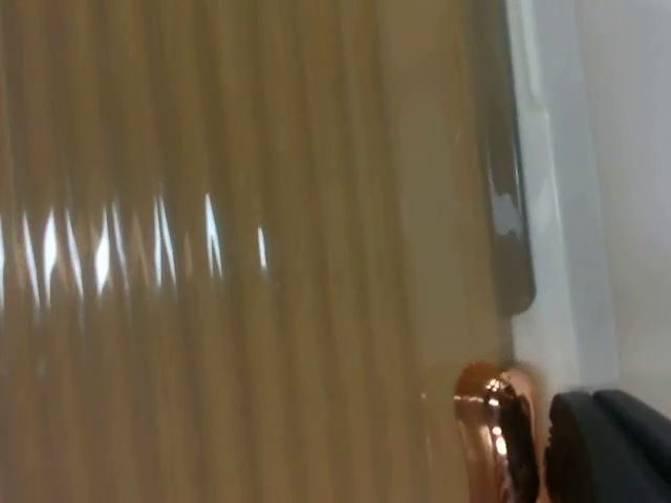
i need the depth for pixel (587, 429)
[inches] No need to be exact.
=> about 5 inches
